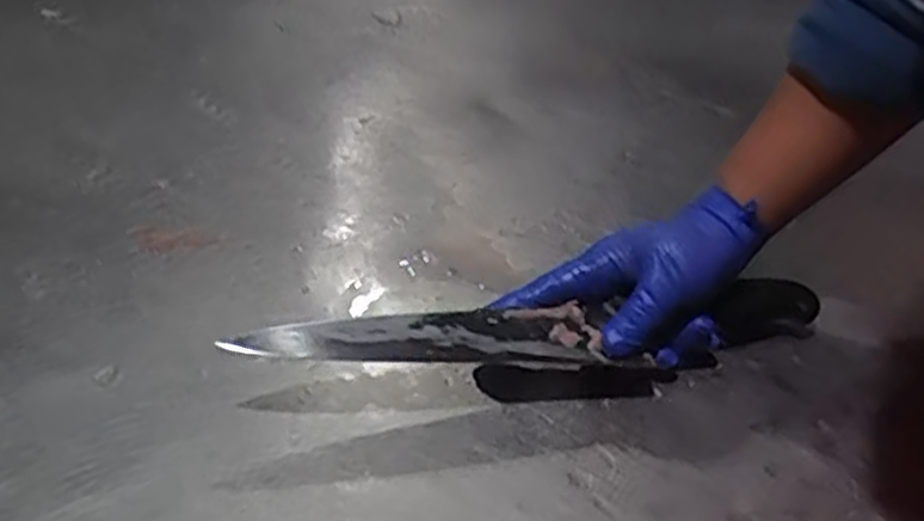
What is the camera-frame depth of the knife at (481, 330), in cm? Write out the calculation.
Edges: (219, 349), (814, 296)
Actual size across the line of sight ≈ 34.8 cm
Size in the image = √((814 − 219)² + (349 − 296)²) = 597 px
Focal length ≈ 890 px
Depth = focal length × actual size / size in the image = 890 × 34.8 / 597 = 51.9 cm
